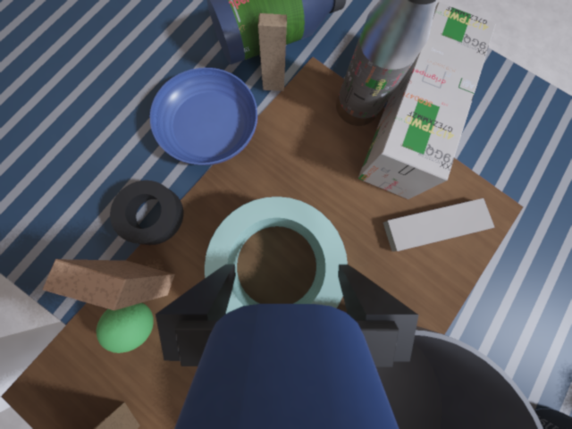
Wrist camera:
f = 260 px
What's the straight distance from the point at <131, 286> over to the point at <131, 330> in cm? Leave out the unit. 5
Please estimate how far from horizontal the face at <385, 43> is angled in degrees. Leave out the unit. 69
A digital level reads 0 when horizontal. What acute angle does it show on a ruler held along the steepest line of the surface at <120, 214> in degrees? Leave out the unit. 1
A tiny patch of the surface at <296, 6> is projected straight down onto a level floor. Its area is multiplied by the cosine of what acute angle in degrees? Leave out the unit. 45
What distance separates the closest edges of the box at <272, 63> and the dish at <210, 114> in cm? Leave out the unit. 2
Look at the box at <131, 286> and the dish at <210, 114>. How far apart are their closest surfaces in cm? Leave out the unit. 10
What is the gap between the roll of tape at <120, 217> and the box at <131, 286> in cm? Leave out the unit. 2
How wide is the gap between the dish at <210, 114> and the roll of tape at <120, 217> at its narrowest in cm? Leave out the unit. 3
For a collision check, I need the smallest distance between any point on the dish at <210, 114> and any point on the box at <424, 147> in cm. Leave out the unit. 11
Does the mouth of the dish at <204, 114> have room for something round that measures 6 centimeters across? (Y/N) Y
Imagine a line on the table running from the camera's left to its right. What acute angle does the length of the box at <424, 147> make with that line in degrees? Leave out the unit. 67
